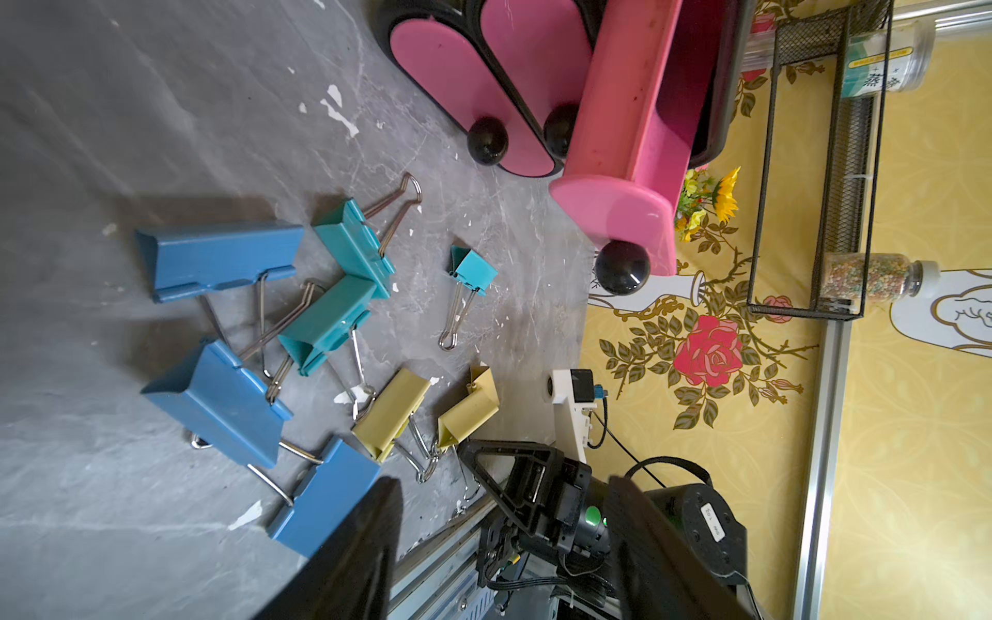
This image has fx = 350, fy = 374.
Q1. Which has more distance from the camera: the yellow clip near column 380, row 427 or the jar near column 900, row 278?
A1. It would be the jar.

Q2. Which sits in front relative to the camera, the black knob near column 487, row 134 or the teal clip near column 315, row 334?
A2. The teal clip is in front.

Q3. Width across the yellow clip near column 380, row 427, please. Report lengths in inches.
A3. Approximately 1.0 in.

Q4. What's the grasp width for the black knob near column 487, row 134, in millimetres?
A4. Best guess: 29 mm.

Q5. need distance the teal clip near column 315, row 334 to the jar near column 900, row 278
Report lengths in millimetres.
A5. About 686 mm.

